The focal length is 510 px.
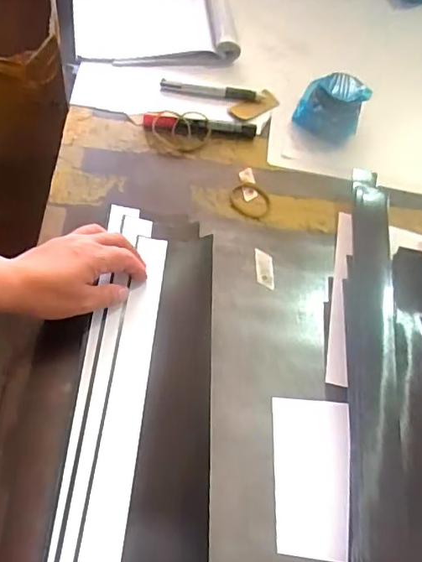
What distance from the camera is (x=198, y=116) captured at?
67.7cm

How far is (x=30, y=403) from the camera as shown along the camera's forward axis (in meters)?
0.45

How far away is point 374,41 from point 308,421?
57.4 centimetres

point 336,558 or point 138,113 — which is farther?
point 138,113

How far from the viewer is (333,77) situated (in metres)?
0.67

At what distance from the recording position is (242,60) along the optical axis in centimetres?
74.4

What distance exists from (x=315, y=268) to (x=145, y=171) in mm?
225

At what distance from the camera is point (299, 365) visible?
519 millimetres

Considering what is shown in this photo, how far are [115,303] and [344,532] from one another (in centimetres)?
29.7

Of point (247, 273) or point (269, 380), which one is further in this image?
point (247, 273)

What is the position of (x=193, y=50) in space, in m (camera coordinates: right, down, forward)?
(-0.030, -0.309, 0.769)

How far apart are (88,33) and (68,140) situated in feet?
0.98

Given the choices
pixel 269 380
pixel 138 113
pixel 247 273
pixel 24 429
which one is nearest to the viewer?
pixel 24 429

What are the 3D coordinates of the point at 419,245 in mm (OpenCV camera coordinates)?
(225, -32, 604)

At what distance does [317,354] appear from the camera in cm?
53.0

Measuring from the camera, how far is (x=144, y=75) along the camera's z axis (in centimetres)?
71.8

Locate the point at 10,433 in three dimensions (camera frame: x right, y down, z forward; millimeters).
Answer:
(-184, 140, 436)

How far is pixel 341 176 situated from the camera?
660mm

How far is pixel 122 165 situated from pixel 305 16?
1.308 feet

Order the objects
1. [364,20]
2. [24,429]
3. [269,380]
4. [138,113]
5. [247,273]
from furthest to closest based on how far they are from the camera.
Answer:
1. [364,20]
2. [138,113]
3. [247,273]
4. [269,380]
5. [24,429]

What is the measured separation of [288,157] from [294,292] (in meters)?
0.19

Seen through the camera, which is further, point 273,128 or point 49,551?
point 273,128

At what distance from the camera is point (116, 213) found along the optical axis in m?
0.58
